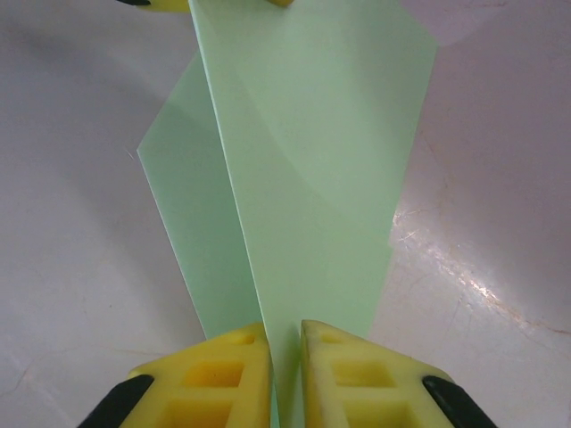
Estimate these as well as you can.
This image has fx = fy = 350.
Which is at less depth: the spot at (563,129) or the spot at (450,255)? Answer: the spot at (450,255)
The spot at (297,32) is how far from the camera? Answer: 6.1 in
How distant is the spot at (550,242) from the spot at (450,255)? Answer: 1.6 in
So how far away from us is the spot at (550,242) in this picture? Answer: 5.1 in
